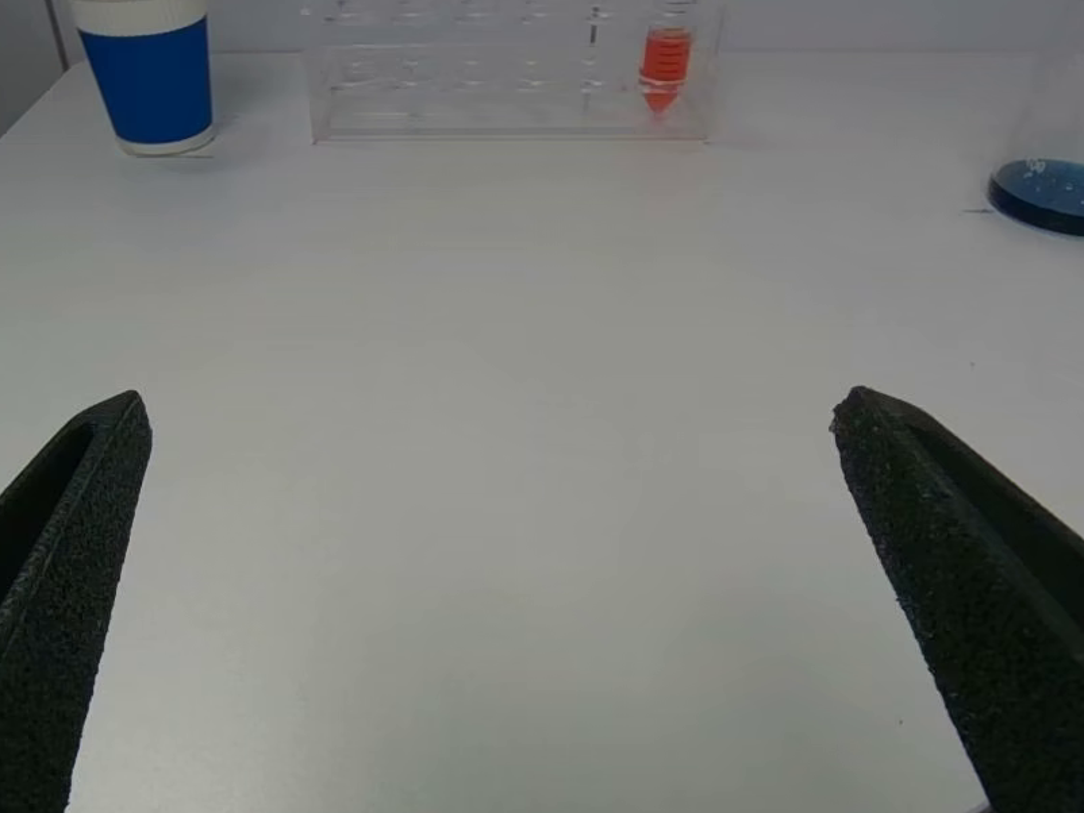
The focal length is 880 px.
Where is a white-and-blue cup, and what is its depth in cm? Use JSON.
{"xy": [142, 16], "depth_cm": 46.0}
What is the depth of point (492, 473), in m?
0.30
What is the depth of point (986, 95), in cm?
58.6
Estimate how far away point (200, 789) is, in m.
0.22
